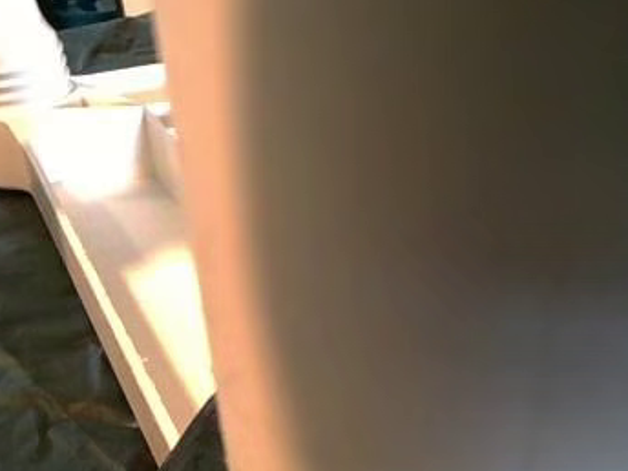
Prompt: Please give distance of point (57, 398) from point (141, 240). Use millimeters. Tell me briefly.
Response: ~91 millimetres

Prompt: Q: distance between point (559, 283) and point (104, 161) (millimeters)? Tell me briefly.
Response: I get 318 millimetres.

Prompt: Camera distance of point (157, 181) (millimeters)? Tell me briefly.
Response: 344 millimetres or so.

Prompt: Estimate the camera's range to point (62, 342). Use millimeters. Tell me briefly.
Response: 250 millimetres.

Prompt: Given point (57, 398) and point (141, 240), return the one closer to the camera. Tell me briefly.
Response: point (57, 398)

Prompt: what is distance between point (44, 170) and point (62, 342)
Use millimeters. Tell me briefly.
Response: 107 millimetres

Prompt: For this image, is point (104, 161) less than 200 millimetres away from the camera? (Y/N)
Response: N.

